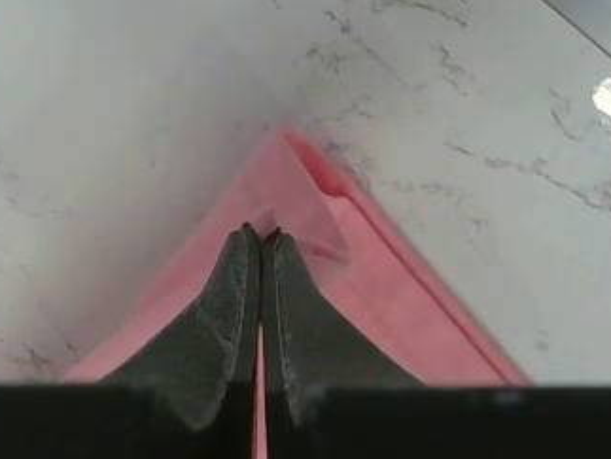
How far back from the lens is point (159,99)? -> 9.2 in
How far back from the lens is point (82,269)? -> 10.3 in
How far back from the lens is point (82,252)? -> 10.2 in
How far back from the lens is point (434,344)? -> 9.0 in
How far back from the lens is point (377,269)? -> 8.9 in
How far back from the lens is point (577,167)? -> 8.0 in
